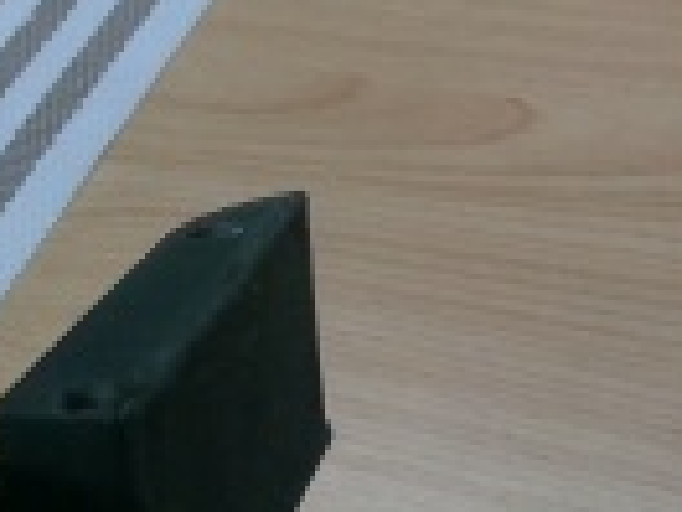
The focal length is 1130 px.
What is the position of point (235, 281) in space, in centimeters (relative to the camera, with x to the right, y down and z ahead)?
(-0.7, 0.2, 8.6)

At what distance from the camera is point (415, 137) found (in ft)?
0.793

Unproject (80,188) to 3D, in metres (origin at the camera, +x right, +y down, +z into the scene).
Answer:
(-0.054, -0.015, 0.264)

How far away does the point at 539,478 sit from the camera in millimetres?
187

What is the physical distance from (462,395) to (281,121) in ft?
0.279

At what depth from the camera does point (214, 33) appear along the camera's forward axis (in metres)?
0.284

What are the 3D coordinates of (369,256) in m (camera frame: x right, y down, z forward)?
(0.006, 0.000, 0.227)

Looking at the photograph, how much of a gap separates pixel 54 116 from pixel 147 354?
21.5 cm

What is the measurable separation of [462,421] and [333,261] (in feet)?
0.155

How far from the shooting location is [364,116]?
9.88 inches

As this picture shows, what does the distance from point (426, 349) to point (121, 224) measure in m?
0.078

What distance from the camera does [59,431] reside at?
0.235 feet

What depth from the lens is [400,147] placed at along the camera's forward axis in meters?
0.242

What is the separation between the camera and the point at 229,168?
0.831 ft

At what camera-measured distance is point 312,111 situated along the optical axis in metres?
0.257

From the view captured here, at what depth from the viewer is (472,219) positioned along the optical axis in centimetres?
22.4
